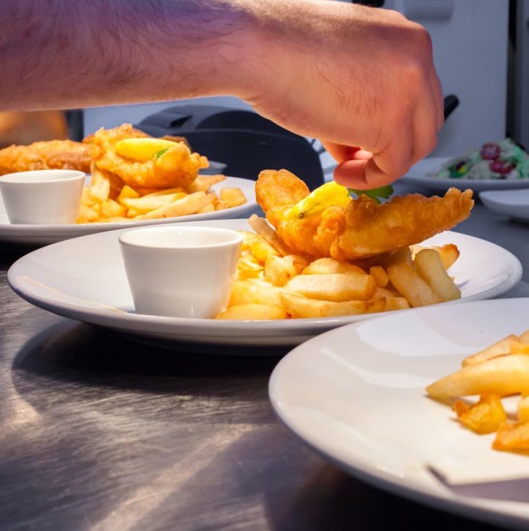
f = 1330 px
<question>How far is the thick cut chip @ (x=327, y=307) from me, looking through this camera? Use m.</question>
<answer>0.725 m.</answer>
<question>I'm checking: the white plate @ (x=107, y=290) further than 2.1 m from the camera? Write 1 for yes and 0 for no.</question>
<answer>0</answer>
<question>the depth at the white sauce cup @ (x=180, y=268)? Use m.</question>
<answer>0.769 m.</answer>
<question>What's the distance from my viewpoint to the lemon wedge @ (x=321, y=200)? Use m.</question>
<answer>0.830 m.</answer>
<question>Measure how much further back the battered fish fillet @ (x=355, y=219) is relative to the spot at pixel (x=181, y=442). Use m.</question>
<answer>0.136 m.</answer>
